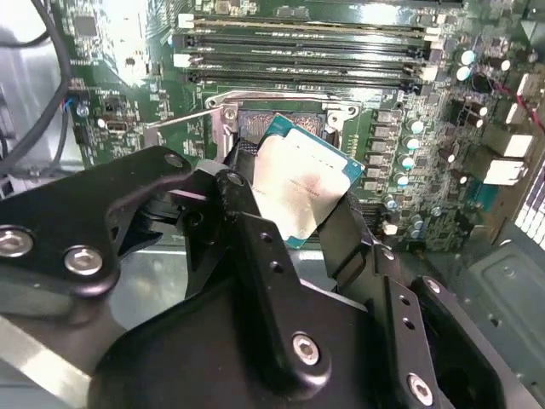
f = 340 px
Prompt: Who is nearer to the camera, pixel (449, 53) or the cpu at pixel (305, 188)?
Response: cpu at pixel (305, 188)

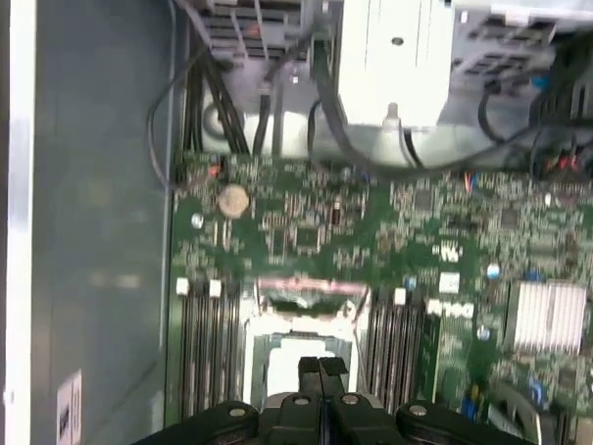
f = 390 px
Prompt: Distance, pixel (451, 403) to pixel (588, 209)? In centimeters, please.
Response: 16.1

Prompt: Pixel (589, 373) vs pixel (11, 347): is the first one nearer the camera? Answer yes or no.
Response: no

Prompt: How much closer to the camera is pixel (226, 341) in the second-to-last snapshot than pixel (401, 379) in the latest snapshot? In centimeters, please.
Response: 19.5

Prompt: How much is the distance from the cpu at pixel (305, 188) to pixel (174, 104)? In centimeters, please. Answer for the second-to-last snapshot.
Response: 12.8

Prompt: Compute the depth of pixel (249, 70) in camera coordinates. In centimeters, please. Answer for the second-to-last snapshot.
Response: 21.6

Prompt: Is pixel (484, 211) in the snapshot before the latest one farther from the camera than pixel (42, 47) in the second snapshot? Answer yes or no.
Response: yes

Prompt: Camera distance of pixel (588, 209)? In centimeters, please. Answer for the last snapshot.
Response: 25.7

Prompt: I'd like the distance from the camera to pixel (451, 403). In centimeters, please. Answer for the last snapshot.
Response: 26.6

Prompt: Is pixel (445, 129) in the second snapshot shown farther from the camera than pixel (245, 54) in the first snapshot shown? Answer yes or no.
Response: yes

